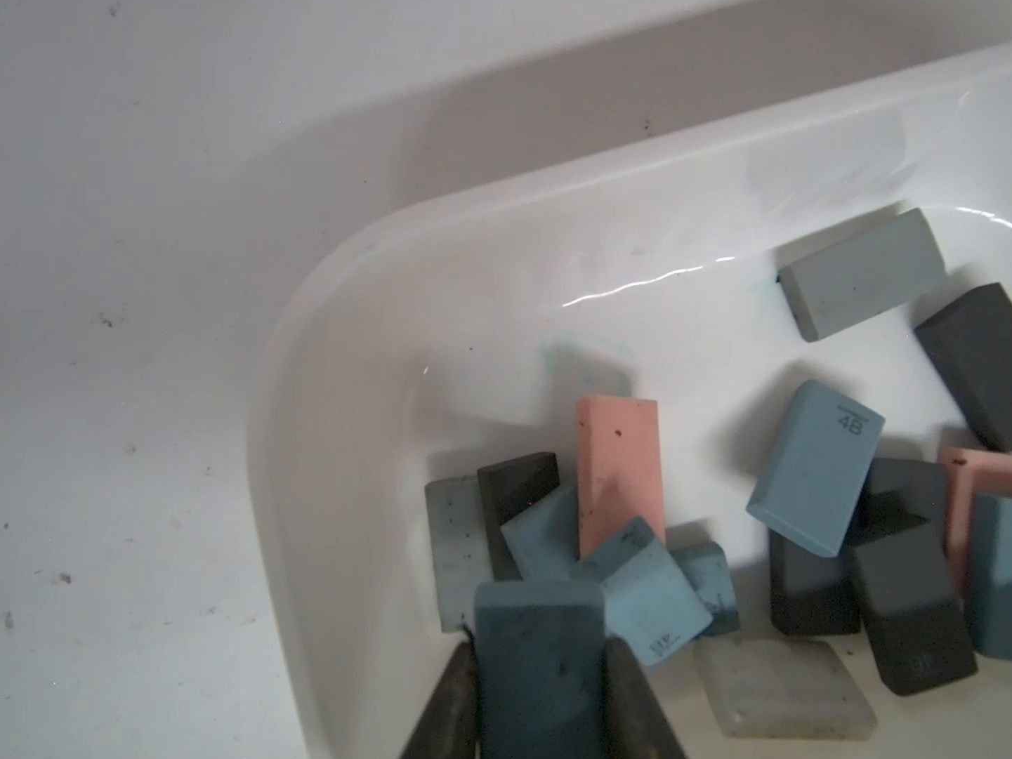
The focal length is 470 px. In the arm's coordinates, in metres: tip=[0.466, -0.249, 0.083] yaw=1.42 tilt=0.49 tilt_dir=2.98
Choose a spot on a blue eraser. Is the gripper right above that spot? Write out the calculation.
Blue eraser: at (539, 711)
Spot straight below the gripper: (535, 660)
Offset right in the picture ≈ 0.001 m
Offset up in the picture ≈ -0.001 m
Picture right, in the arm's axes = (cos(yaw), sin(yaw)) = (cos(1.42), sin(1.42)) = (0.150, 0.989)
Picture up, in the arm's axes = (-sin(yaw), cos(yaw)) = (-0.989, 0.150)
Move = offset right · picture right + offset up · picture up = 0.001 · (0.150, 0.989) + (-0.001) · (-0.989, 0.150) = (0.001, 0.001) m
Target = tip + move = (0.466, -0.249) + (0.001, 0.001) = (0.467, -0.248) m
Distance to move = √(0.001² + 0.001²) = 0.001 m
Lined up (within 0.02 m)? 0.001 < 0.02, so yes
